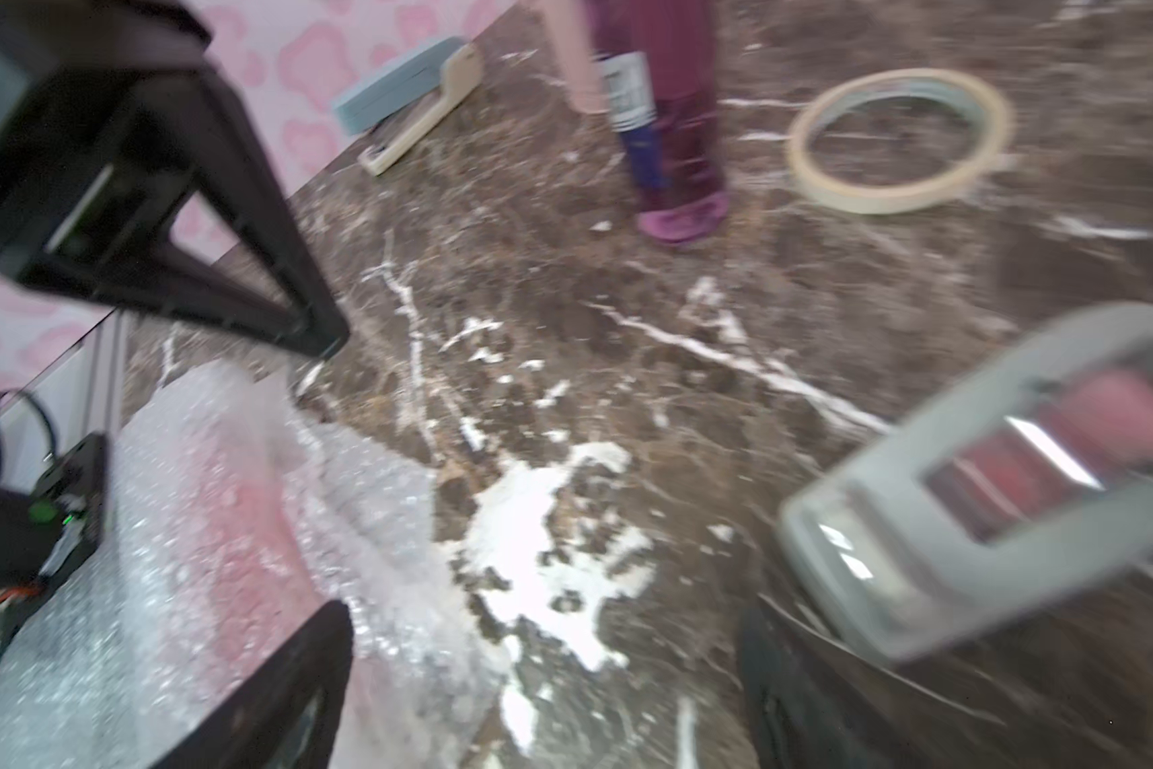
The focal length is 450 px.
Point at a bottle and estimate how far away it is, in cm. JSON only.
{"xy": [649, 16], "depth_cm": 17.2}
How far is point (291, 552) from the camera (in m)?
0.23
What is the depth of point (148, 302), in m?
0.13
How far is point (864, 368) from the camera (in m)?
0.19
